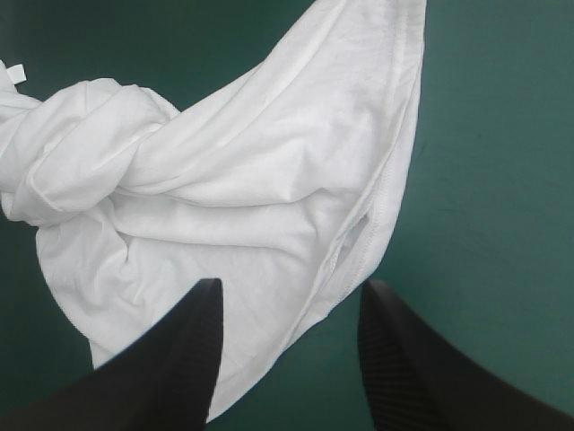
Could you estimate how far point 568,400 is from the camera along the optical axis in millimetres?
270

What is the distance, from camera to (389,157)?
297 millimetres

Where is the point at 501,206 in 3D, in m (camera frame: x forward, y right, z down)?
(0.292, 0.141, 0.007)

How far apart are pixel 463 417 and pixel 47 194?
0.902ft

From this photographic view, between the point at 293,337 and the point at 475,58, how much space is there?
0.745ft

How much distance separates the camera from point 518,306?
0.282m

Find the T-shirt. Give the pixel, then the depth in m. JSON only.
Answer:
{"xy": [243, 180], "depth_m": 0.291}

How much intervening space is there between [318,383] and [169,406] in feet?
0.827

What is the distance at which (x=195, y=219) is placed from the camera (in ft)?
1.017

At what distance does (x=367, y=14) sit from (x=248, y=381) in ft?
0.872

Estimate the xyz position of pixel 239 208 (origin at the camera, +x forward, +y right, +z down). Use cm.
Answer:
(30.7, -3.2, 1.0)

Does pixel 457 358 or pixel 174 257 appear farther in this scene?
pixel 174 257

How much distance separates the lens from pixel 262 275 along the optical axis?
12.00 inches

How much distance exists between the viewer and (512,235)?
0.289m

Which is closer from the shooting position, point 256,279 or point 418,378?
point 418,378

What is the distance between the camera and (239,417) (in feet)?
1.020

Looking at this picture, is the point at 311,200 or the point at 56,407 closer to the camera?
the point at 56,407

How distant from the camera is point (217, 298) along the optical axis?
11.2 centimetres
